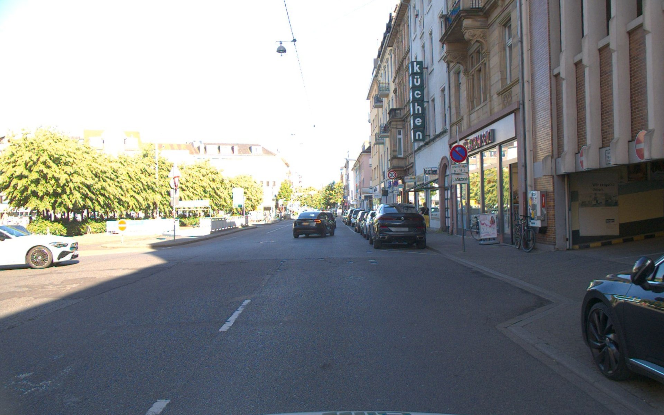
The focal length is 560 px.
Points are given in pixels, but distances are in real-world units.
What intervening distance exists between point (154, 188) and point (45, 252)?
4268 cm

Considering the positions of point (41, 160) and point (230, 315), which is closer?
point (230, 315)

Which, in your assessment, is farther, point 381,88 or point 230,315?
point 381,88

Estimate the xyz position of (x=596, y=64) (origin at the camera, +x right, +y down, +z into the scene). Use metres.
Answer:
(6.27, -3.23, 13.52)

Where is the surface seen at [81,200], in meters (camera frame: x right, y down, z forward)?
(-17.96, -0.25, 39.19)

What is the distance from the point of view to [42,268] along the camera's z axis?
17123 millimetres

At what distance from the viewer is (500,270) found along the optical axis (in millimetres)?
13224

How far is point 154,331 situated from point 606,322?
212 inches

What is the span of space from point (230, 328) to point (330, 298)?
273cm

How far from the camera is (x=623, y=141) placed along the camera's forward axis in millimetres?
12180

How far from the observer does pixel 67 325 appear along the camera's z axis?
26.5 feet

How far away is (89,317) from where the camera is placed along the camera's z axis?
8718mm

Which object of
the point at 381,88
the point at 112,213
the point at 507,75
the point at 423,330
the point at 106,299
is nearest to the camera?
the point at 423,330

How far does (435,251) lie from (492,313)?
11.6 m

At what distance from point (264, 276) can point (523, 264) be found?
6492 millimetres

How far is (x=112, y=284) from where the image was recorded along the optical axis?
12630 mm

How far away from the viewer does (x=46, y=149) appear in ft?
119

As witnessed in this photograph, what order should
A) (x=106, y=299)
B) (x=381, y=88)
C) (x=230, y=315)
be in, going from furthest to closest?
(x=381, y=88)
(x=106, y=299)
(x=230, y=315)

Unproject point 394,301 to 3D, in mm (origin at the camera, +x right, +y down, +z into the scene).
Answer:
(937, 1527, 9186)

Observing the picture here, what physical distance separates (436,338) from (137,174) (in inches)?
2157

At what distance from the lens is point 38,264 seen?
56.1 ft

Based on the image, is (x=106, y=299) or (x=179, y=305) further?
(x=106, y=299)

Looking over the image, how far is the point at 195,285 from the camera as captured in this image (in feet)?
38.9
